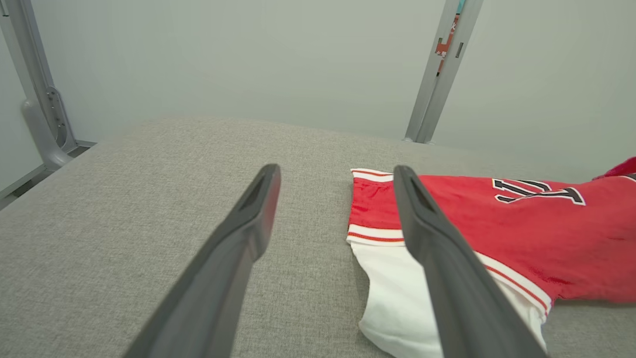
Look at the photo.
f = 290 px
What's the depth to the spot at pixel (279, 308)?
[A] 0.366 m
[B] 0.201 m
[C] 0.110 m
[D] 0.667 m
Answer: B
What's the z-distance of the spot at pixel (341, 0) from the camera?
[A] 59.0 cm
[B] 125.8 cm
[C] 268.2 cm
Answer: A
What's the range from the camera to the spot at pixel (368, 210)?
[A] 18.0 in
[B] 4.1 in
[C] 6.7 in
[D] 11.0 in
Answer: D
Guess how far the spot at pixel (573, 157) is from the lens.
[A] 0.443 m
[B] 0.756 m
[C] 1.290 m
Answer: B
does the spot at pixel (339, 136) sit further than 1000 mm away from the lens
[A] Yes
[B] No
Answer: B
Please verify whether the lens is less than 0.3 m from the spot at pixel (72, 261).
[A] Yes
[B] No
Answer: A
